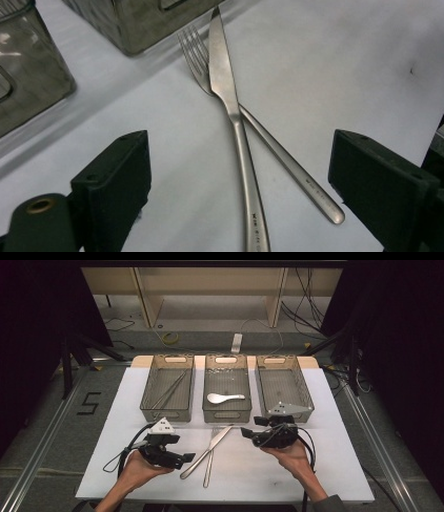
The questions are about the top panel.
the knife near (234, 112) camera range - 201 mm.
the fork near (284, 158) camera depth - 194 mm.
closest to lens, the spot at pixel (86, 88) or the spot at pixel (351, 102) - The spot at pixel (86, 88).
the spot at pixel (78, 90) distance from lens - 195 mm.
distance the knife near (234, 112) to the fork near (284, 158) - 54 mm.
